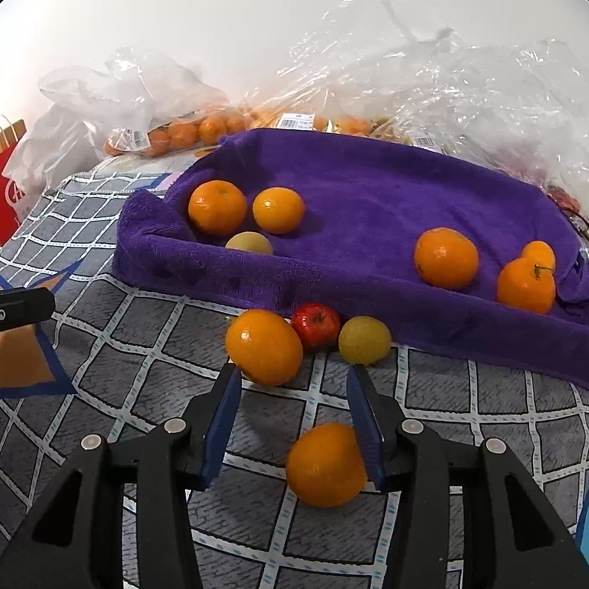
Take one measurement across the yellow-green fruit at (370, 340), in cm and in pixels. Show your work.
Actual size ≈ 2.6 cm
Edges: (338, 338), (392, 343)
Size in pixels = √((392 - 338)² + (343 - 338)²) = 54 px
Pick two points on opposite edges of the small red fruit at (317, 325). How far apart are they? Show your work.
Actual size ≈ 2.3 cm
Edges: (306, 303), (329, 346)
Size in pixels = √((329 - 306)² + (346 - 303)²) = 49 px
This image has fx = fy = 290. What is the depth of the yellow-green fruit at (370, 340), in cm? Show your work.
Depth = focal length × actual size / size in pixels = 290 × 2.6 / 54 = 14.0 cm
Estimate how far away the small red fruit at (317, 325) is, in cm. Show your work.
Depth = focal length × actual size / size in pixels = 290 × 2.3 / 49 = 13.6 cm
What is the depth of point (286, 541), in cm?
8.3
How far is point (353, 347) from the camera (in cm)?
13.0
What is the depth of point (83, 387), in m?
0.120
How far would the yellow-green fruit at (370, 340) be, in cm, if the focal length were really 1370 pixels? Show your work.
Depth = focal length × actual size / size in pixels = 1370 × 2.6 / 54 = 66.0 cm
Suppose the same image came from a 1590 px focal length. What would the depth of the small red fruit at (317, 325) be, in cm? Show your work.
Depth = focal length × actual size / size in pixels = 1590 × 2.3 / 49 = 74.6 cm
